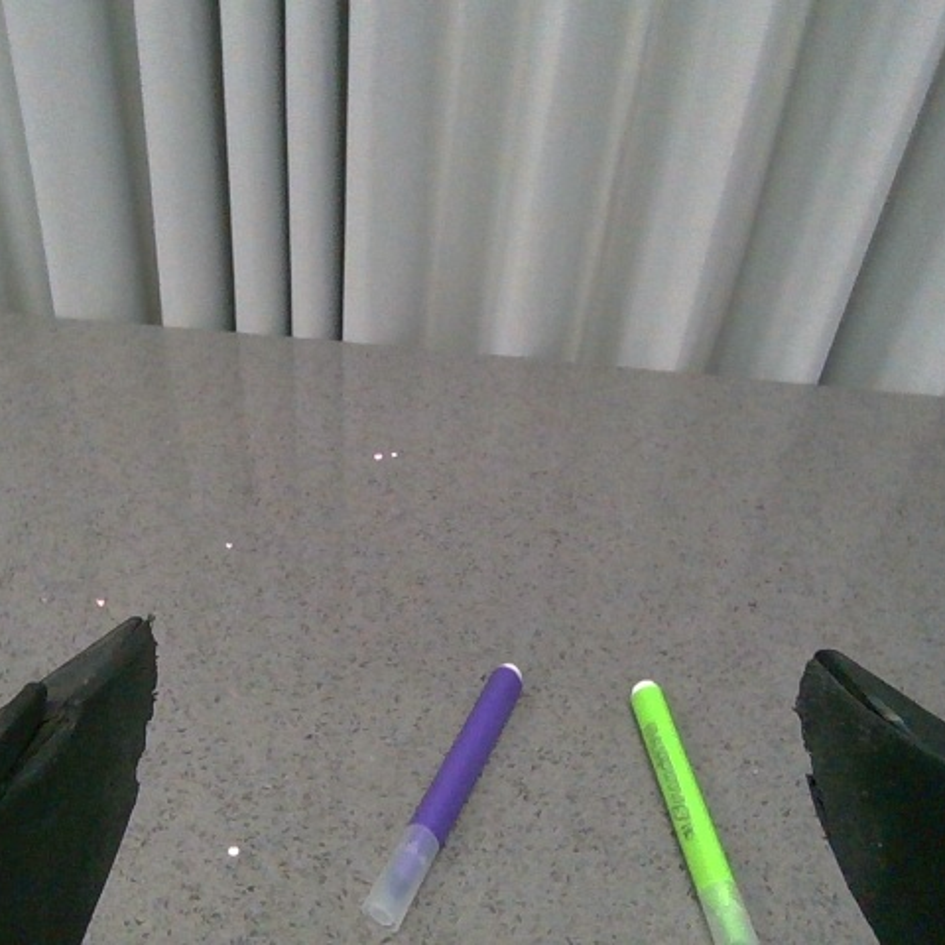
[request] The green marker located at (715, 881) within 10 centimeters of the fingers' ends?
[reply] No.
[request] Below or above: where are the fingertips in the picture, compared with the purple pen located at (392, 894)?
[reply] In the picture, the fingertips are above the purple pen located at (392, 894).
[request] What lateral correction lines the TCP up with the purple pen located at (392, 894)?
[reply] Approximately 0.012 meters left.
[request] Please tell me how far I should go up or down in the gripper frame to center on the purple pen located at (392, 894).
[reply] Go 0.209 meters down.
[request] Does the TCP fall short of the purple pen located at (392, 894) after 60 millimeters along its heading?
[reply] Yes.
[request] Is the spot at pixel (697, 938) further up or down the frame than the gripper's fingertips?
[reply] The spot at pixel (697, 938) is further down in the frame.
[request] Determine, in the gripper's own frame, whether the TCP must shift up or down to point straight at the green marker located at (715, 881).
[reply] Move down.
